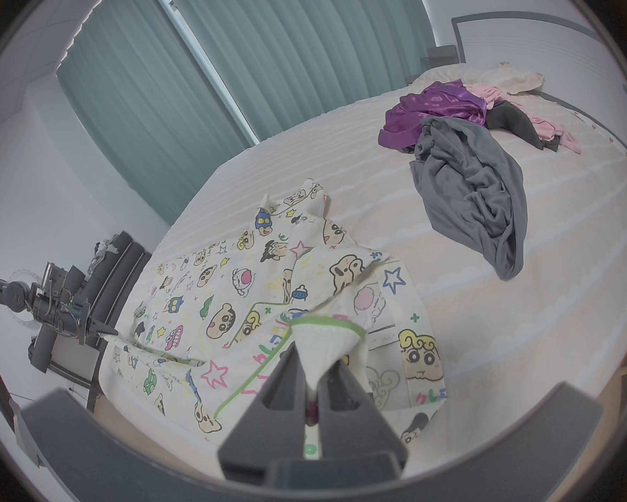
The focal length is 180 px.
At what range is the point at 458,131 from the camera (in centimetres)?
18.1

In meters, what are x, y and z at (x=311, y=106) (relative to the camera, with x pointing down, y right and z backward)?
(-1.142, -0.006, -1.201)

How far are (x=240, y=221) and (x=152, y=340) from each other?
318 mm

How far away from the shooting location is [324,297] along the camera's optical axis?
18.6cm

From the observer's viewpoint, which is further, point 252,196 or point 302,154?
point 302,154

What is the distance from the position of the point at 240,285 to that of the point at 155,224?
8.097ft

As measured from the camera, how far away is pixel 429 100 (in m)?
0.253

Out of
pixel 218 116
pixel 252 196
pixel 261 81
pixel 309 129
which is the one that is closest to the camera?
pixel 252 196

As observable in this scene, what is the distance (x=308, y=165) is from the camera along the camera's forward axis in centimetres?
46.8

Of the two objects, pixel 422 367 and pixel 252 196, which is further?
pixel 252 196

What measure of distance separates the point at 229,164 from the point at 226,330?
1155 millimetres

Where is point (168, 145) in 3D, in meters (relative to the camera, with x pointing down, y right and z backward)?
(-1.018, -1.409, -1.289)

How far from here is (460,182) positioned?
0.198 metres

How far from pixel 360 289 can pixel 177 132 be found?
2.004 meters

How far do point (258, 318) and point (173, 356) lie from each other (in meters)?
0.174

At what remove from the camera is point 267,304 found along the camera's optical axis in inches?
8.20

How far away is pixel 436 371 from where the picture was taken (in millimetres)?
109

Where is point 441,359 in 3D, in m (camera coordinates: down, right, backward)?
(0.089, 0.106, -0.118)

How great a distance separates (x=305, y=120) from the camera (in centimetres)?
128.1

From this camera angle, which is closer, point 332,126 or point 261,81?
point 332,126

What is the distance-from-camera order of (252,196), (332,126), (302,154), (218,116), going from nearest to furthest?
(252,196) → (302,154) → (332,126) → (218,116)

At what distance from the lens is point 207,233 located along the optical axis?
456 mm

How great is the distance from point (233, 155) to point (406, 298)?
1.801 m
